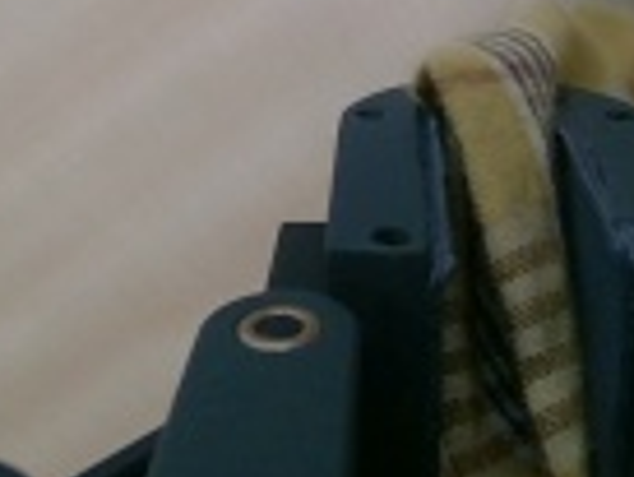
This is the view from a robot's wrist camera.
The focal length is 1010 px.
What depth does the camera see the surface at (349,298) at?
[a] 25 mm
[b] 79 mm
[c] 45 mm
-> b
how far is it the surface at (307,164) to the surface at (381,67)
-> 18 mm
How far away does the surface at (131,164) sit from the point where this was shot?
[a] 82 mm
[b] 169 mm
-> b
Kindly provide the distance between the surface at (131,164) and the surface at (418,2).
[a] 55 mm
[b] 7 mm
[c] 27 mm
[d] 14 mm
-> a
